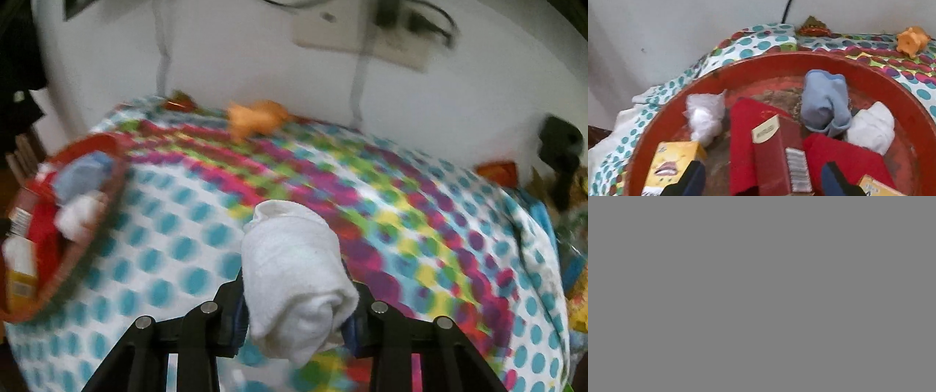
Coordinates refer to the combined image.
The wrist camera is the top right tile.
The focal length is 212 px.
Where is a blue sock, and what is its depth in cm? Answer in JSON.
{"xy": [823, 103], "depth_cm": 19.2}
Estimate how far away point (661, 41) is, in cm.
54.1
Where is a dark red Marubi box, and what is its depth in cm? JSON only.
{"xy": [780, 161], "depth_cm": 14.2}
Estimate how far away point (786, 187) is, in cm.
13.2
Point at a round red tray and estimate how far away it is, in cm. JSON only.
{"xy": [935, 140], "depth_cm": 15.1}
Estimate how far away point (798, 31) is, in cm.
42.0
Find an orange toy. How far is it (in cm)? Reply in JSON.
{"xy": [911, 40], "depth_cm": 29.0}
